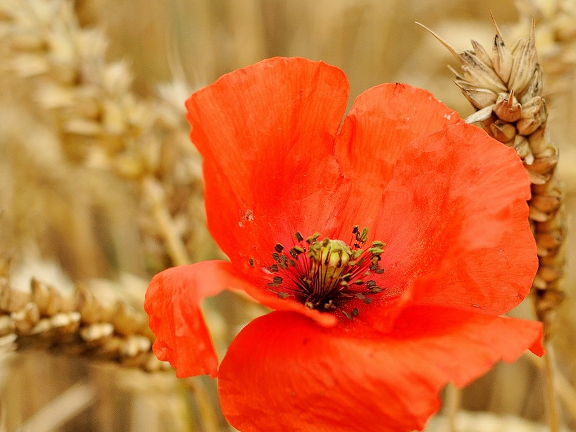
What's the physical length of the poppy flower center seen at (326, 271) (mm)? No need to be exact.
22mm
closer to camera: the poppy flower center seen at (326, 271) or the poppy petal seen at (356, 376)?
the poppy petal
How far apart, point to point, are the poppy flower center seen at (326, 271) and the red poppy flower seen at (347, 256) (mm)? No need to be exact.
5mm
